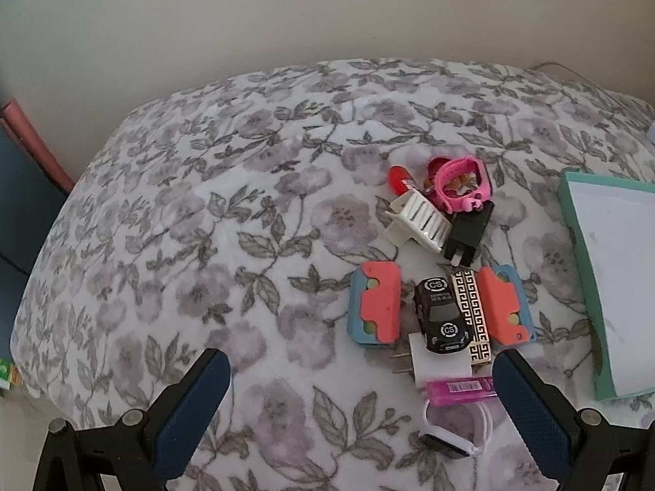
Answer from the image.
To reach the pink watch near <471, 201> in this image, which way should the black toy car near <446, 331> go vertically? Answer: up
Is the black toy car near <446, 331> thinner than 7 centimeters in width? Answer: Yes.
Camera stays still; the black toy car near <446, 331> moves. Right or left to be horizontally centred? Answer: left
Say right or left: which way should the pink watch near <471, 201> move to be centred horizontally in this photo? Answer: left
